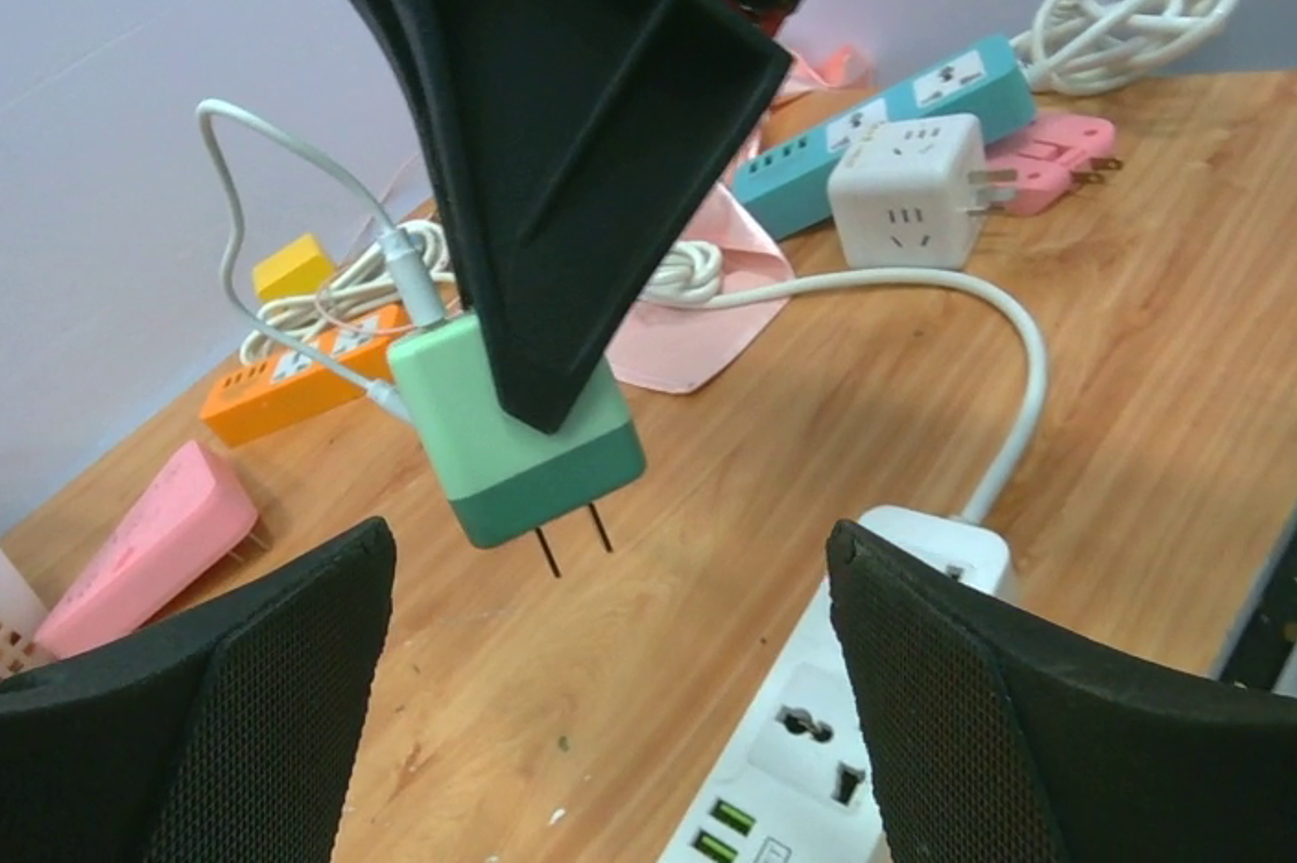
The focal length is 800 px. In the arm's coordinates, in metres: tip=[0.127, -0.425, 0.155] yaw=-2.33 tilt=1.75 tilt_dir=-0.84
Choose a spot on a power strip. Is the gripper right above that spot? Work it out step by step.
Power strip: at (781, 808)
Going straight down, the gripper lands at: (773, 797)
Error right in the image ≈ 0.001 m
Error up in the image ≈ -0.003 m
Image right, in the arm's axes = (cos(yaw), sin(yaw)) = (cos(-2.33), sin(-2.33)) = (-0.688, -0.725)
Image up, in the arm's axes = (-sin(yaw), cos(yaw)) = (0.725, -0.688)
Move = error right × image right + error up × image up = 0.001 × (-0.688, -0.725) + (-0.003) × (0.725, -0.688) = (-0.003, 0.001) m
Target = tip + move = (0.127, -0.425) + (-0.003, 0.001) = (0.124, -0.424) m
Distance to move = √((-0.003)² + 0.001²) = 0.003 m
Lined up (within 0.02 m)? 0.003 < 0.02, so yes
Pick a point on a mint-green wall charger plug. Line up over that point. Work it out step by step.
Mint-green wall charger plug: at (521, 476)
Going straight down, the gripper lands at: (773, 797)
Error right in the image ≈ -0.016 m
Error up in the image ≈ 0.012 m
Image right, in the arm's axes = (cos(yaw), sin(yaw)) = (cos(-2.33), sin(-2.33)) = (-0.688, -0.725)
Image up, in the arm's axes = (-sin(yaw), cos(yaw)) = (0.725, -0.688)
Move = error right × image right + error up × image up = -0.016 × (-0.688, -0.725) + 0.012 × (0.725, -0.688) = (0.020, 0.003) m
Target = tip + move = (0.127, -0.425) + (0.020, 0.003) = (0.147, -0.422) m
Distance to move = √(0.020² + 0.003²) = 0.02022 m
Lined up already (within 0.02 m)? 0.02022 ≥ 0.02, so no
